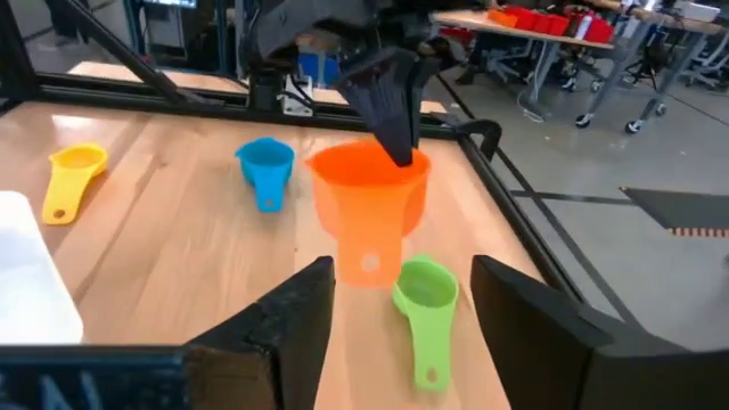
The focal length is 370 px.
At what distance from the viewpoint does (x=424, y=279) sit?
0.40 m

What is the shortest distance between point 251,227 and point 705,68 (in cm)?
638.4

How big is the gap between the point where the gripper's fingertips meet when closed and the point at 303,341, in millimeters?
44

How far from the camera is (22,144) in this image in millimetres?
487

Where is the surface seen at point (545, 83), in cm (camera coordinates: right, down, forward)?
(205.5, -142.7, 421.1)

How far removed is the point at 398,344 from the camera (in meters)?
0.35

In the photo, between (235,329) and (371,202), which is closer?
(235,329)

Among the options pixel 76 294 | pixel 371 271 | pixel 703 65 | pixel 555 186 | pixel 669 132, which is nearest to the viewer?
pixel 371 271

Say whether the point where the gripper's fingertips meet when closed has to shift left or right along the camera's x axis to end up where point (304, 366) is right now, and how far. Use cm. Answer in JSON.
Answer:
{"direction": "left", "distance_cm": 2.3}

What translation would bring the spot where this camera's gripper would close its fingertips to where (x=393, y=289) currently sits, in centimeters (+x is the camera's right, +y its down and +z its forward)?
(1.7, 6.4, 26.2)

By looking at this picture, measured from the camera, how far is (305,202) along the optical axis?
494 millimetres

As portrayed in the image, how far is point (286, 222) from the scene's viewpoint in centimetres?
45.5

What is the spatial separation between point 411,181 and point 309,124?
481 mm

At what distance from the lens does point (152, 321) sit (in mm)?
324

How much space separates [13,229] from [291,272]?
24.3 centimetres

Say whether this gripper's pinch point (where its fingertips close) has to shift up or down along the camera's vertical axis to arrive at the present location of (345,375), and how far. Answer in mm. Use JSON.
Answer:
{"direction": "down", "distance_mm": 126}

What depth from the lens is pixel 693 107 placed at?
14.948ft

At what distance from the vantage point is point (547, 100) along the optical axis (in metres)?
3.86

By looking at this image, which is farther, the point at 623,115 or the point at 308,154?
the point at 623,115

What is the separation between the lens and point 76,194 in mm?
412

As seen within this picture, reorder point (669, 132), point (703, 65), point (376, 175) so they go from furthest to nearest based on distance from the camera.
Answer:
point (703, 65) → point (669, 132) → point (376, 175)

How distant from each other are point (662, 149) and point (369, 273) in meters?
4.11

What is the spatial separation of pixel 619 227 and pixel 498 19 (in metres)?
1.79

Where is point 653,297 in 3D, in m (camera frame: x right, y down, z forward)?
(1.366, 0.428, 1.736)

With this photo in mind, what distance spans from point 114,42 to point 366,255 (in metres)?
0.57

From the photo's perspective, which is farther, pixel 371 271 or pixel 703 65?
pixel 703 65

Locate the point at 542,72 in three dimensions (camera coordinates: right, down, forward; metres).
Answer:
(1.639, -1.259, 3.401)
